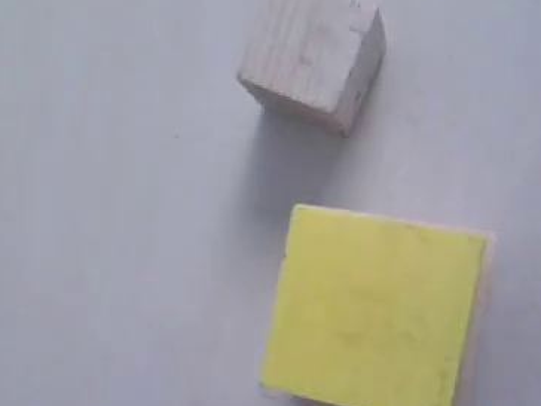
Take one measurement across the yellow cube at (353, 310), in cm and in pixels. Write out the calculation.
Real span ≈ 5.9 cm
Edge pixels: (277, 296), (467, 333)
Apparent span = √((467 − 277)² + (333 − 296)²) = 194 px
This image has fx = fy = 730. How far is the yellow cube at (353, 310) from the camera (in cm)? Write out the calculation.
Depth = focal length × real span / apparent span = 730 × 5.9 / 194 = 22.2 cm
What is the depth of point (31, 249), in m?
0.41
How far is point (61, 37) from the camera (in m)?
0.41
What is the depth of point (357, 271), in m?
0.23
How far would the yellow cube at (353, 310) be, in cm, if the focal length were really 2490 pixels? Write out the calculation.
Depth = focal length × real span / apparent span = 2490 × 5.9 / 194 = 75.7 cm
